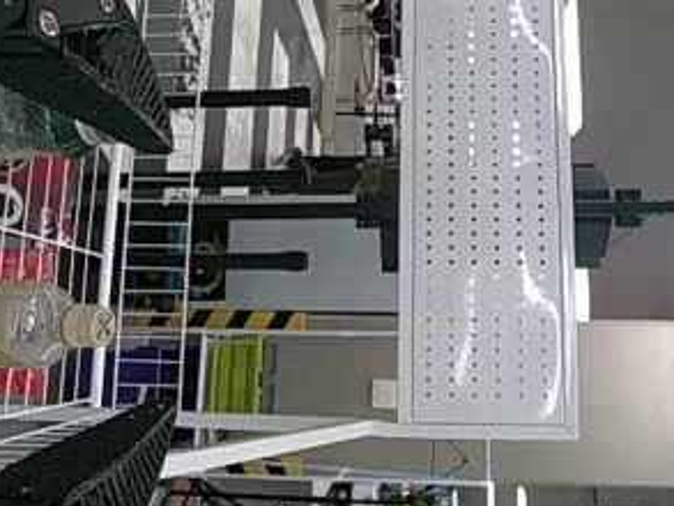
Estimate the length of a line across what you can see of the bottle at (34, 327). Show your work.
Real size ≈ 5.8 cm
Endpoints: (34, 284), (34, 366)
Size in the image = 366 - 284 = 82 px
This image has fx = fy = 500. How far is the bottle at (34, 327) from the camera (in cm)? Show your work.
Distance = focal length · real size / size in the image = 500 · 5.8 / 82 = 35.4 cm
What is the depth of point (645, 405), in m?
2.04
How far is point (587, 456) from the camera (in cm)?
203.4
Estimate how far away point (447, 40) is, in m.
0.59
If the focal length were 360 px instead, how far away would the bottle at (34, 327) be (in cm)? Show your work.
Distance = focal length · real size / size in the image = 360 · 5.8 / 82 = 25.5 cm
